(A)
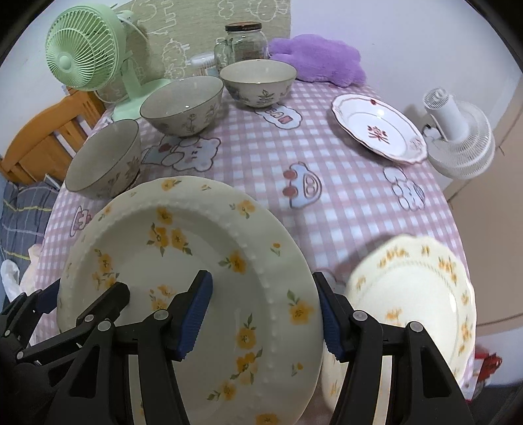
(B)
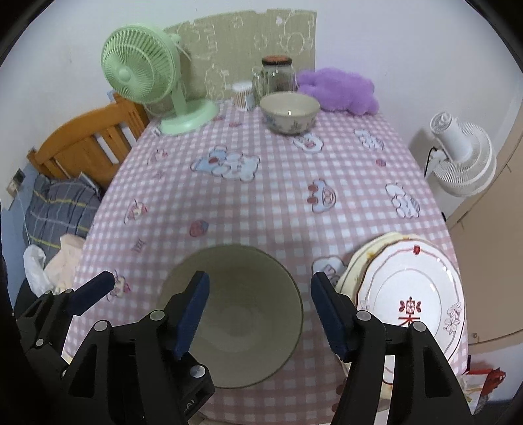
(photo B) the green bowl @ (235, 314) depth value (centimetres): 17.0
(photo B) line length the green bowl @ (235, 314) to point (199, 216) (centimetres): 18.0
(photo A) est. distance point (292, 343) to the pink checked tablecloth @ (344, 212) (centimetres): 17.0
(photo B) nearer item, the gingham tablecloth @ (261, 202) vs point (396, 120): gingham tablecloth @ (261, 202)
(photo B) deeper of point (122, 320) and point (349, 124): point (349, 124)
